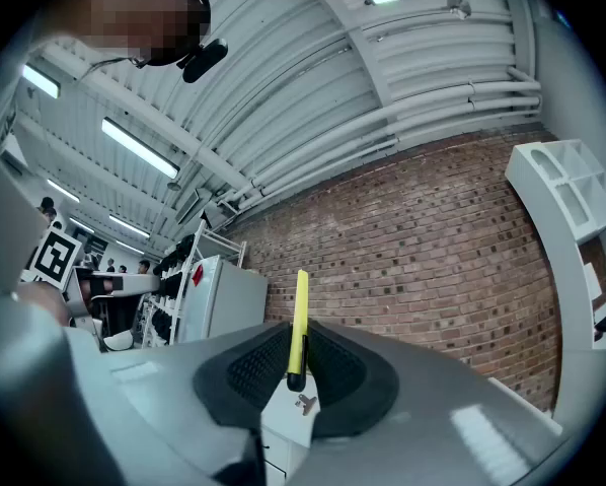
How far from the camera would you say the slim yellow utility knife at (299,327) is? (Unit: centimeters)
around 10.8 cm
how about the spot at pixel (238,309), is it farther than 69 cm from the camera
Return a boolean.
true
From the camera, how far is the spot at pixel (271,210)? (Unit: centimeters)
around 201.1 cm
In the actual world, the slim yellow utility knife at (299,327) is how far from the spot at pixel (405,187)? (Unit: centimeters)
around 138.0 cm
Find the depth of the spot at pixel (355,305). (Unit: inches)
around 37.5 in
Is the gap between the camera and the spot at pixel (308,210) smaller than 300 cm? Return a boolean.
true
